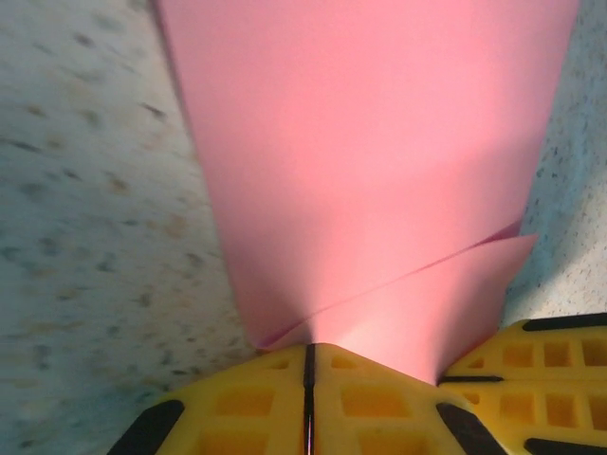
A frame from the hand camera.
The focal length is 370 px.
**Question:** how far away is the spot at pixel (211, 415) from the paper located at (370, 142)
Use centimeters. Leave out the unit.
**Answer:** 6.2

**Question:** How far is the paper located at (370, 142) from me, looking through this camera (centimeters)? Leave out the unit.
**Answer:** 8.2

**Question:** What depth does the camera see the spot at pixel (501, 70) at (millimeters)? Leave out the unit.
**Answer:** 98

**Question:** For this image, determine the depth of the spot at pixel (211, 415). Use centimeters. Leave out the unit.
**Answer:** 5.9

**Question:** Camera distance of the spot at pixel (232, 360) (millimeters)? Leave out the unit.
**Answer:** 81

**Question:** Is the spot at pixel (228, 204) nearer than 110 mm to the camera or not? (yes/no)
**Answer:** Yes.

